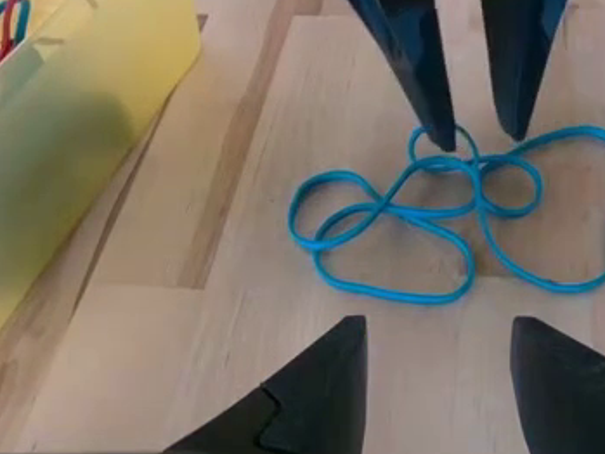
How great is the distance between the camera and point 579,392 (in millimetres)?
70

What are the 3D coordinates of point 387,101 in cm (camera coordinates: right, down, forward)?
(3.7, -5.4, 23.9)

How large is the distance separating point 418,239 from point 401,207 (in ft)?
0.047

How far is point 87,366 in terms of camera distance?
0.636 ft

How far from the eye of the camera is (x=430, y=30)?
0.551ft

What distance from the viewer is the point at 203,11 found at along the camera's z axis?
29.9cm

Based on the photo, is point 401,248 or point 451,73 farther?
point 451,73

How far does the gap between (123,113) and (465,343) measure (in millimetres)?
161

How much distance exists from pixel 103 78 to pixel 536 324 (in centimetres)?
18.5

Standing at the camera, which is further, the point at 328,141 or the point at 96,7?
the point at 328,141

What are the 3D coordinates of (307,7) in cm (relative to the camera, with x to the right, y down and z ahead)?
(0.4, -11.0, 28.6)

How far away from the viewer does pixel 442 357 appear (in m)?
0.171

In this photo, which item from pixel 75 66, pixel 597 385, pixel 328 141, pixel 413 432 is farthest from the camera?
pixel 328 141

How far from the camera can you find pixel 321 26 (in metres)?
0.276

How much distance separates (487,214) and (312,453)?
0.155 metres

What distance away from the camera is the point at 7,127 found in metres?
0.189

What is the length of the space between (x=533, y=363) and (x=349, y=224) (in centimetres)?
12.4

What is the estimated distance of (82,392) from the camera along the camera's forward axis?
189 mm

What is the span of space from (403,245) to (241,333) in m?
0.063

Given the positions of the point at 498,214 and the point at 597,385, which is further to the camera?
the point at 498,214

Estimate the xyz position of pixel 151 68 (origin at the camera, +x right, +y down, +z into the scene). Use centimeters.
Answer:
(-6.1, -6.6, 24.8)

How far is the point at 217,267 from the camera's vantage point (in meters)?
0.207

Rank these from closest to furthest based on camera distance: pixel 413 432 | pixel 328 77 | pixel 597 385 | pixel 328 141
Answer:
pixel 597 385 → pixel 413 432 → pixel 328 141 → pixel 328 77
